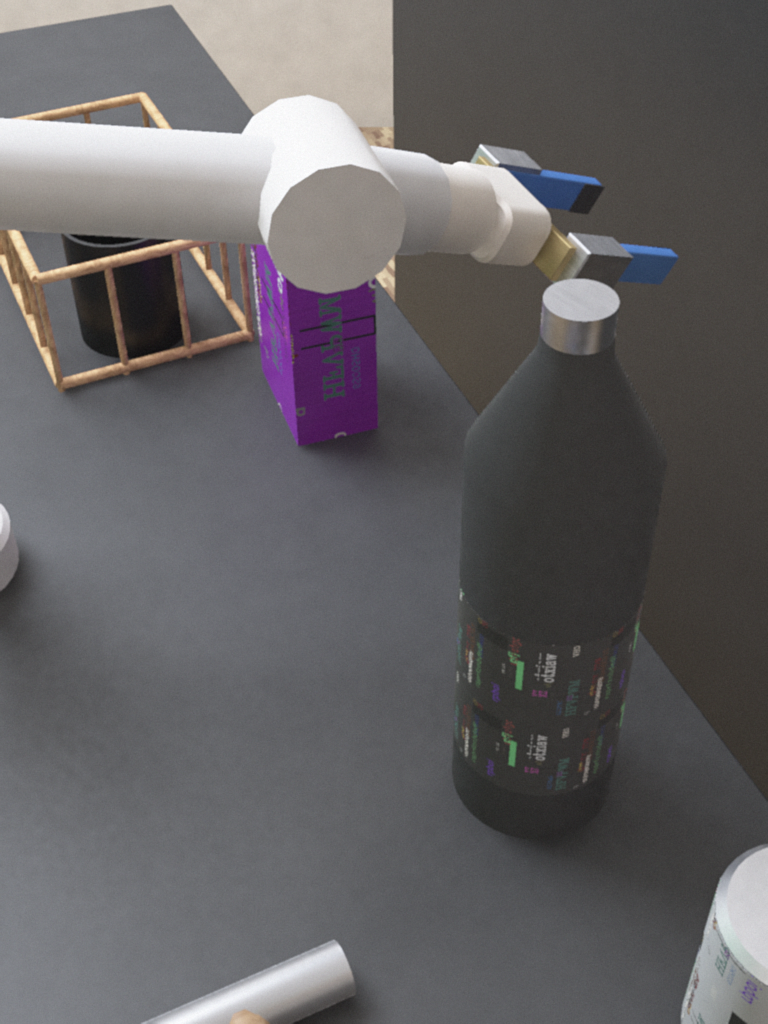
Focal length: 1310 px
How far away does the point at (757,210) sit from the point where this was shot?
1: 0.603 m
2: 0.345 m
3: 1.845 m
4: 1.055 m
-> 4
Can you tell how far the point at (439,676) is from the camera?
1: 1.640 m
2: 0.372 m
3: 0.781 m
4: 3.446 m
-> 3
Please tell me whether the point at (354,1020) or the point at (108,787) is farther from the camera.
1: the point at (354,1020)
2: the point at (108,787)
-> 2
